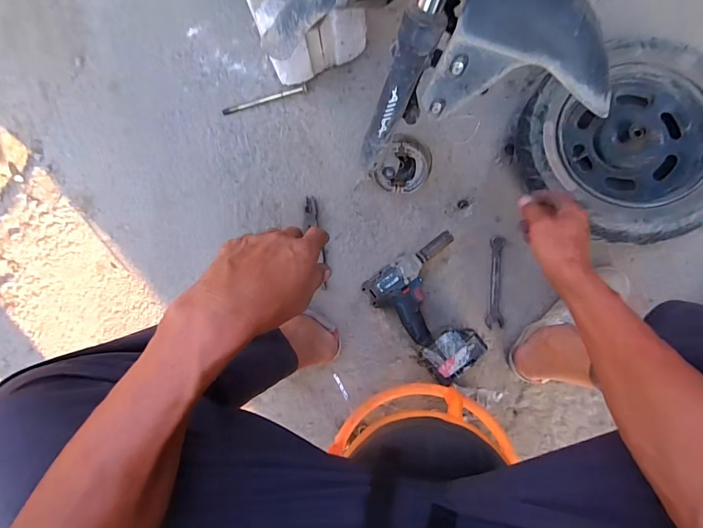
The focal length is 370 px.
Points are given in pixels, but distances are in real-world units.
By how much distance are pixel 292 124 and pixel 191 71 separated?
0.27m

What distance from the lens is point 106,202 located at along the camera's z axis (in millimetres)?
827

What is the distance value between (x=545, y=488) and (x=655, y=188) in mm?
591

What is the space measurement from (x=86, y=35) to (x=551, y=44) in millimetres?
1032

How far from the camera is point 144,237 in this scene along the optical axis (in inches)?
31.71

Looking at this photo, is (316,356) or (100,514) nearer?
(100,514)

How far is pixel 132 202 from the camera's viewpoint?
0.82 m

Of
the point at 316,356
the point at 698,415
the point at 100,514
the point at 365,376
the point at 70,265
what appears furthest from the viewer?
the point at 70,265

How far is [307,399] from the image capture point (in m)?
0.74

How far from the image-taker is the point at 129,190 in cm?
82.4

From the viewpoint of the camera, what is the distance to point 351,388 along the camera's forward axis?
0.74 metres

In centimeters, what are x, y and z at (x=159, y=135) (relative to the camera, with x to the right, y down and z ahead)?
(-43.5, -29.1, 82.7)

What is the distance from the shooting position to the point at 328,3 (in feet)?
1.32

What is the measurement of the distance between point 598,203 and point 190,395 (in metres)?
0.72

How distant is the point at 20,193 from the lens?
2.798 ft

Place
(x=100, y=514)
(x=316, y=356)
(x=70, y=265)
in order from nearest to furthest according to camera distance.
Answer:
(x=100, y=514), (x=316, y=356), (x=70, y=265)

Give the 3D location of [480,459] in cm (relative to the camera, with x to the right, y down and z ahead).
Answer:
(17.0, 25.8, 48.3)

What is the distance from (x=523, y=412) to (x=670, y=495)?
440mm

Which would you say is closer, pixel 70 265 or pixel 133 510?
pixel 133 510

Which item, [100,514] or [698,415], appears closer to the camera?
[100,514]

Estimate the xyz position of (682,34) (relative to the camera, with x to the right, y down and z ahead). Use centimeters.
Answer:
(71.5, -49.5, 79.0)

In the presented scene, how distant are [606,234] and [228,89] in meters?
0.82

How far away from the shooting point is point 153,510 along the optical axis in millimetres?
272
